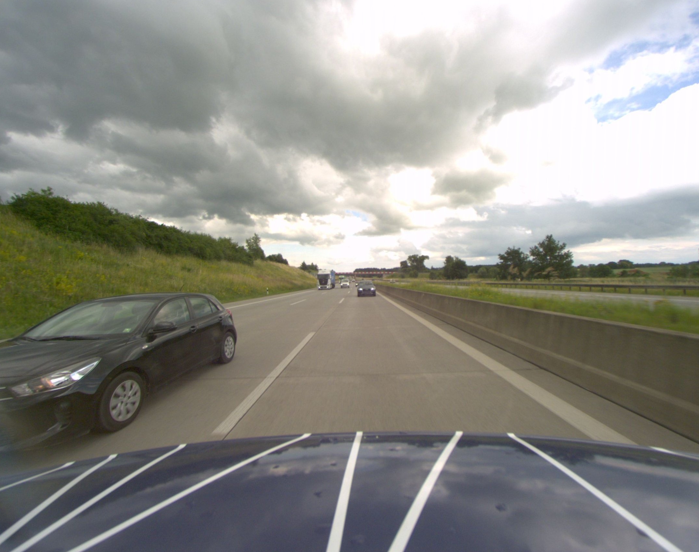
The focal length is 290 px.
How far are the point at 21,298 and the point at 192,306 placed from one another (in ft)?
57.7

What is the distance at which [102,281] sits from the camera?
22.2 meters

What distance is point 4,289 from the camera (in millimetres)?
15757

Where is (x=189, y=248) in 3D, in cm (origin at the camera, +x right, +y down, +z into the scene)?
(-2540, -432, 4826)

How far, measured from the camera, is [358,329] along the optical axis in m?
10.0

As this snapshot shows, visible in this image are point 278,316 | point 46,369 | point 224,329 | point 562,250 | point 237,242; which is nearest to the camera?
point 46,369

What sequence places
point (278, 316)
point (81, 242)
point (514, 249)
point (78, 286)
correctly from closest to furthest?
point (278, 316)
point (78, 286)
point (81, 242)
point (514, 249)

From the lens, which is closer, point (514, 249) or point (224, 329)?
point (224, 329)

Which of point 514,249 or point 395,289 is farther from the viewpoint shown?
point 514,249

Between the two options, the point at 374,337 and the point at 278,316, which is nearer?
the point at 374,337

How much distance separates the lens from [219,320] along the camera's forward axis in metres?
5.73

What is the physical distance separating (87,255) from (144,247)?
40.1 ft

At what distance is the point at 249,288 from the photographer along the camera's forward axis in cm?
4414

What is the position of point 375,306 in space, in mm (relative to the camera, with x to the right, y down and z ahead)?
(1675, 1941, 18262)

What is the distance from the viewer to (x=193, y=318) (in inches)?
197

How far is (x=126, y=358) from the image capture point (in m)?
3.56

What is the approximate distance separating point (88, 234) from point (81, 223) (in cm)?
120

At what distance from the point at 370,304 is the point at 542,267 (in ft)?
152

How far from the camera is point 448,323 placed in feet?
31.9

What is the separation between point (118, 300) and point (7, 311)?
697 centimetres

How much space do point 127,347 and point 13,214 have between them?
35.9 meters

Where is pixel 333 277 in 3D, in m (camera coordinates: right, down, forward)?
(-3.28, 0.31, 66.25)

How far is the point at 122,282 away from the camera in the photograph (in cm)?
2415
